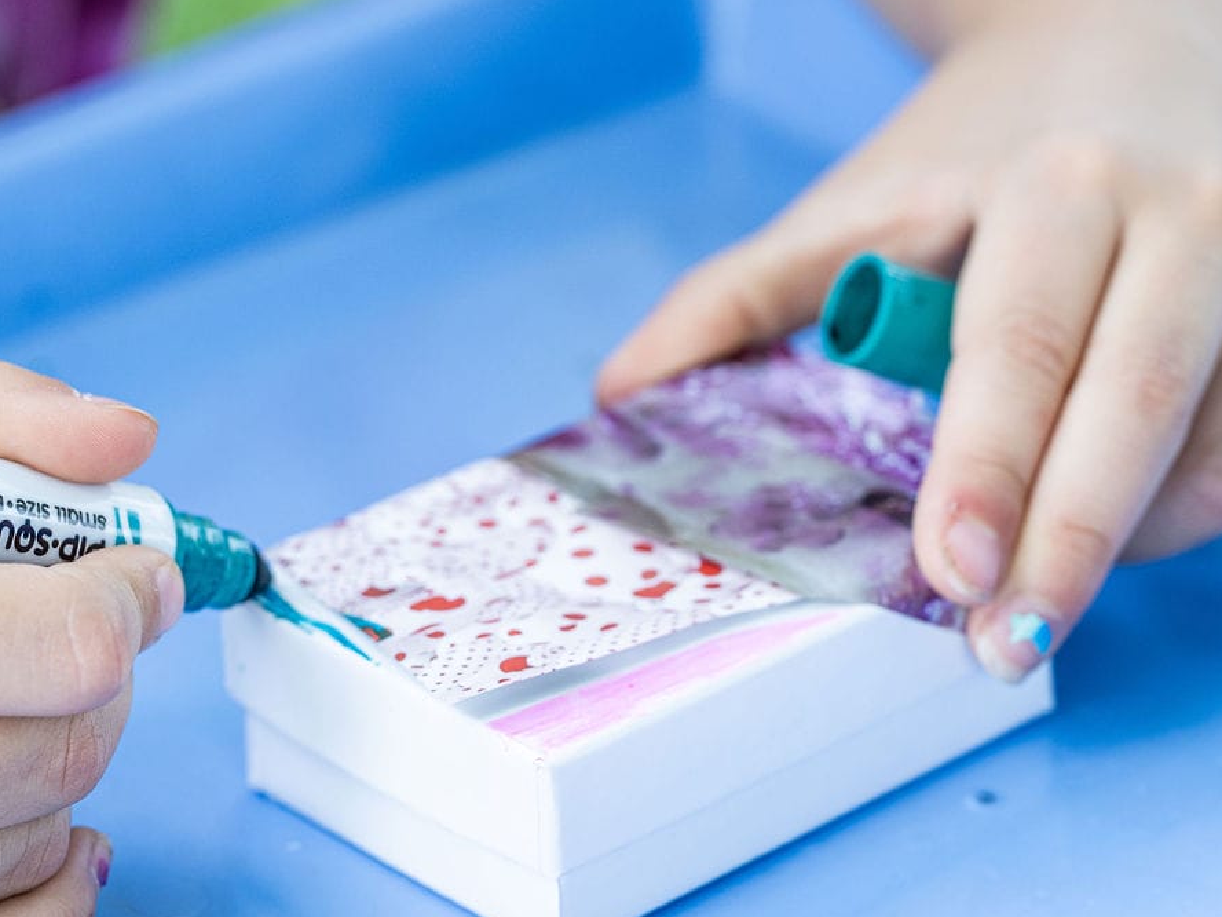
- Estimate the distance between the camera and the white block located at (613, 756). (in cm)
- 54.8 cm
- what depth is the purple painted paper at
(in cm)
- 61.7 cm
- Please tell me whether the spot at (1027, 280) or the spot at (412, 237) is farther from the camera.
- the spot at (412, 237)
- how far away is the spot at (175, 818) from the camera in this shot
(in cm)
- 58.8 cm
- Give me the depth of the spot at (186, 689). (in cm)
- 61.5 cm
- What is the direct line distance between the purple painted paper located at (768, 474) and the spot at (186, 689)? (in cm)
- 8.9 cm
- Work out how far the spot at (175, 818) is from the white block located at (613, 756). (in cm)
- 7.0 cm
